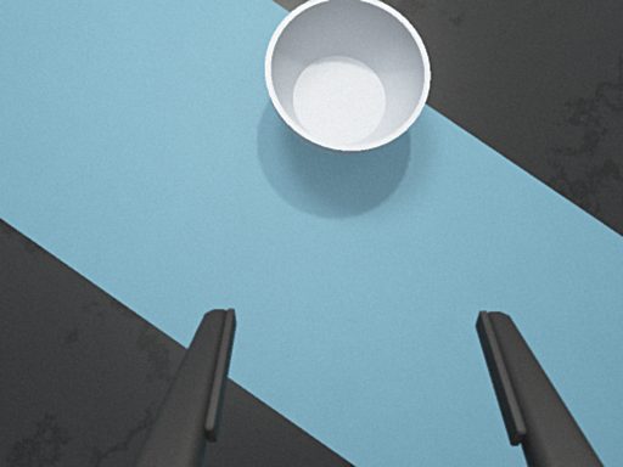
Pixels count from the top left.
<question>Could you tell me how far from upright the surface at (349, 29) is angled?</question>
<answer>Roughly 22°.</answer>
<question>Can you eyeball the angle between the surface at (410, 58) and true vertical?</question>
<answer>Roughly 12°.</answer>
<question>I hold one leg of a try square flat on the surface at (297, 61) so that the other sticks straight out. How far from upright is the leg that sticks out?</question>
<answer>Roughly 61°.</answer>
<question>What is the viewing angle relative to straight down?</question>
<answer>Roughly 9°.</answer>
